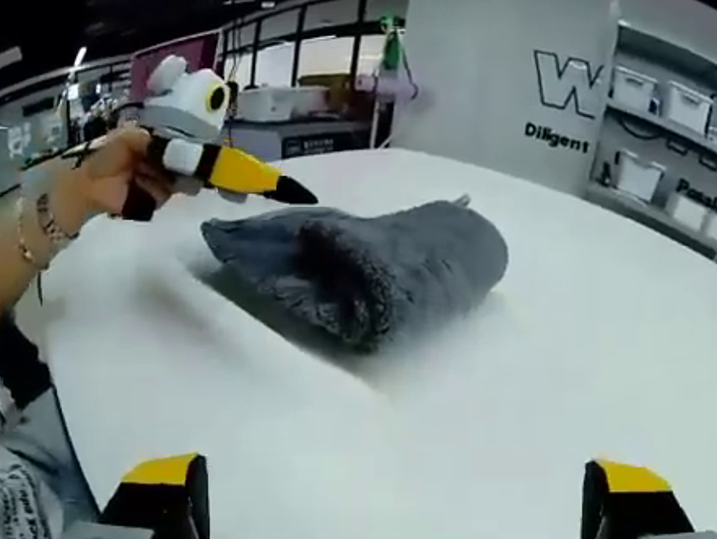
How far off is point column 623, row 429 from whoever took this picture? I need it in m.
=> 0.174 meters
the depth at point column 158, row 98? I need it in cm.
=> 23.3 centimeters
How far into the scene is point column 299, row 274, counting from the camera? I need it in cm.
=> 28.3 centimeters
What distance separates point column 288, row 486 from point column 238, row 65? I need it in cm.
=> 582.2 centimeters
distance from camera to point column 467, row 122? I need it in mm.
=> 2506 millimeters
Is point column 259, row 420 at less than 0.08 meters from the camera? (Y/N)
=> N
